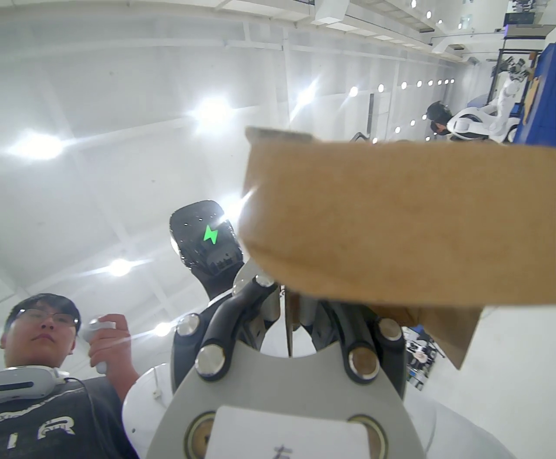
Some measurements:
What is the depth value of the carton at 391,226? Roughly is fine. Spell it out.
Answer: Seven centimetres
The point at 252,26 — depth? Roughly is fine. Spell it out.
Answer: Three hundred sixty-one centimetres
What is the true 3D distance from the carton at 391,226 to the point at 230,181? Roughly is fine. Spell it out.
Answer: Four hundred sixty-seven centimetres
